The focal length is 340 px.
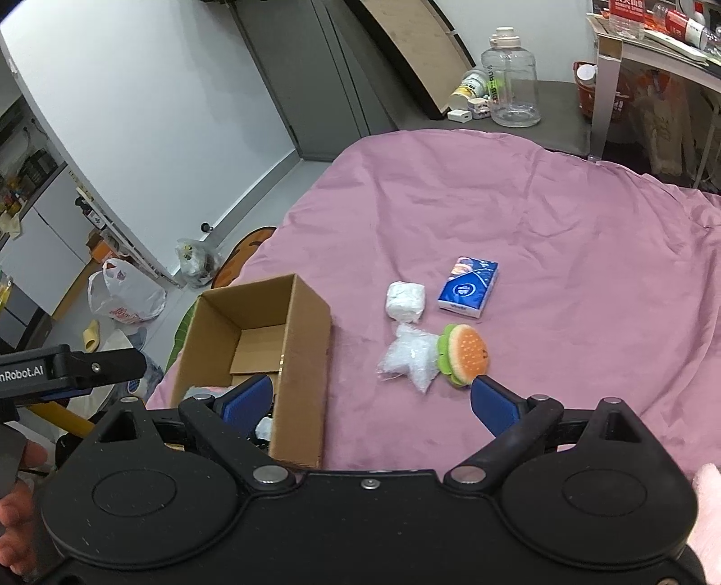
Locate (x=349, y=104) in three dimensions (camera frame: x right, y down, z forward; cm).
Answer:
(-8.5, -79.2, 122.2)

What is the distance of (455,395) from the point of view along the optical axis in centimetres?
31.3

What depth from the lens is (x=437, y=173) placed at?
1.678ft

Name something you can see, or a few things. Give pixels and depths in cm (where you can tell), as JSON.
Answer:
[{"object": "open cardboard box", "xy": [306, 328], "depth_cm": 33.7}, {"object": "blue tissue pack", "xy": [468, 288], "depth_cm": 36.2}, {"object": "white wad", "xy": [404, 301], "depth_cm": 36.6}, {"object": "pink bed cover", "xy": [563, 234], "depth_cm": 38.1}, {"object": "crinkled clear bag", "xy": [412, 357]}, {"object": "burger-shaped plush", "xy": [466, 355], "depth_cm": 29.5}]

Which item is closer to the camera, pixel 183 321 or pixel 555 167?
pixel 555 167

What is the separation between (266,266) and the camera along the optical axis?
1.682ft

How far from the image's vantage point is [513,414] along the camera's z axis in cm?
9.1

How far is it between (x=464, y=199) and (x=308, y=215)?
25.7cm

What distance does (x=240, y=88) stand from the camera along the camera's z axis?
1226 mm

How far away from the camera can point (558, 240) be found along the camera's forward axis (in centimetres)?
37.9

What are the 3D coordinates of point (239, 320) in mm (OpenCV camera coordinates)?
(-176, 32, 430)

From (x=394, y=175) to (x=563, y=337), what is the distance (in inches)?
14.63

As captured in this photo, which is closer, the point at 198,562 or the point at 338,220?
the point at 198,562

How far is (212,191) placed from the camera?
132.1cm

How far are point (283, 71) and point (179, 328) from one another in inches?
46.61

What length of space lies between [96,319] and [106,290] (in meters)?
0.58

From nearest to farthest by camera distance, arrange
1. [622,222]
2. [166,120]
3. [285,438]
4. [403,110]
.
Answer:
[285,438] → [622,222] → [403,110] → [166,120]

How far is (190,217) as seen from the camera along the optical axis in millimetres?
1271
